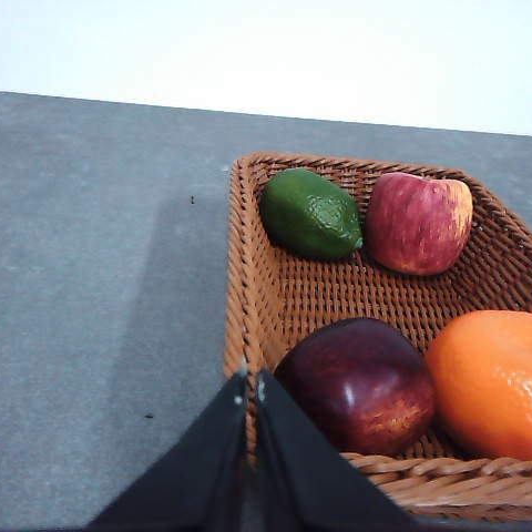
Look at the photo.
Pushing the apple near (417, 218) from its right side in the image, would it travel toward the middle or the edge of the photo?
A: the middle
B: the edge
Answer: A
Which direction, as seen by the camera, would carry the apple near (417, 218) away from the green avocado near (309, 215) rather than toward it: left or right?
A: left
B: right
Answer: B
